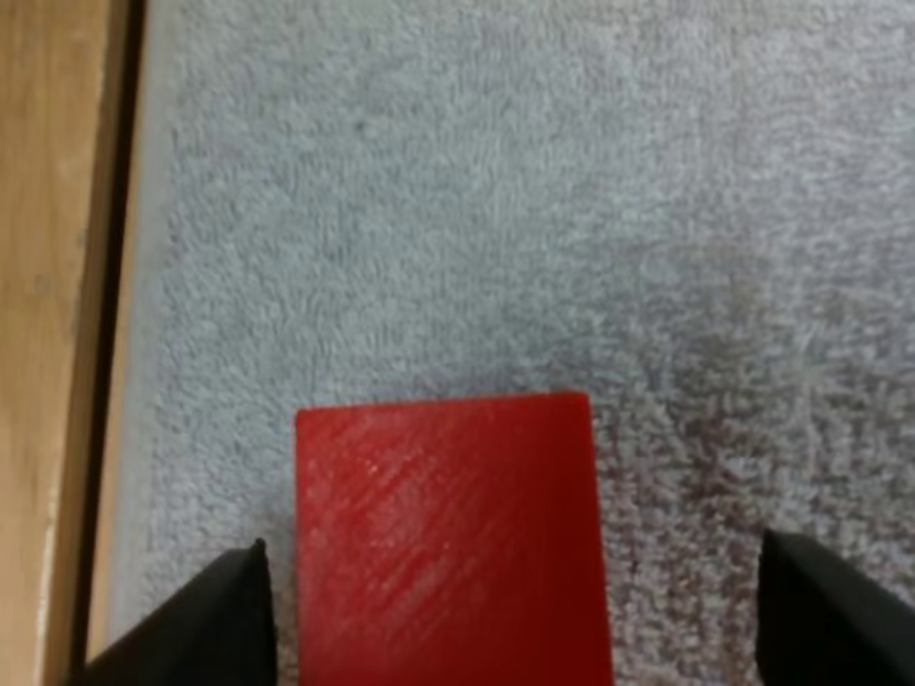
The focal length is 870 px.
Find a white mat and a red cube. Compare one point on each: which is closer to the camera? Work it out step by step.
White mat: pixel (574, 216), depth ≈ 15.8 cm
Red cube: pixel (445, 535), depth ≈ 11.2 cm
Comparison: 11.2 < 15.8
Answer: red cube
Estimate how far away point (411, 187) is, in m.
0.161
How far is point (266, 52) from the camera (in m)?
0.167
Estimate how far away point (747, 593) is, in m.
0.146
